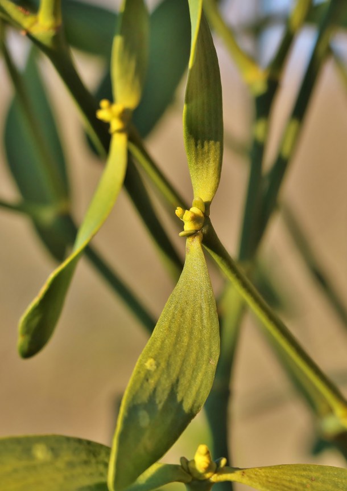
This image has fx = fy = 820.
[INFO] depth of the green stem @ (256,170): 7.4 inches
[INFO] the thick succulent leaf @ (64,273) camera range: 5.5 inches
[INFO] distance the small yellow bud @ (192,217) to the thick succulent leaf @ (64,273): 1.0 inches
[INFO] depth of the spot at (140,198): 6.3 inches
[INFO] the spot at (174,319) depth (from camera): 5.1 inches
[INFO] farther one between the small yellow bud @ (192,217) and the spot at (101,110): the spot at (101,110)
